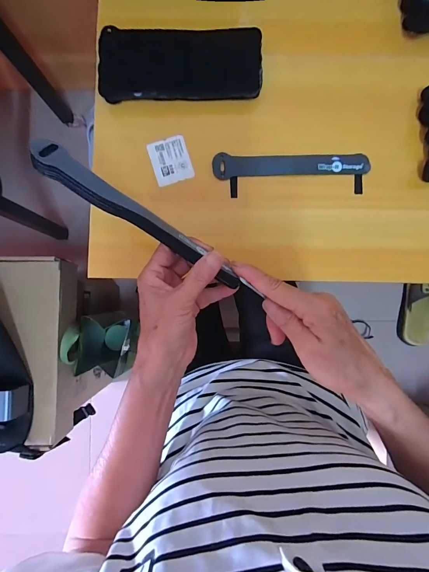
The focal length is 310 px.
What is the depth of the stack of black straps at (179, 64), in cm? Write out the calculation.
Edge pixels: (97, 64), (261, 64)
Physical span ≈ 21.1 cm
Apparent span = 261 − 97 = 164 px
Distance = focal length × physical span ÷ apparent span = 310 × 21.1 ÷ 164 = 39.9 cm
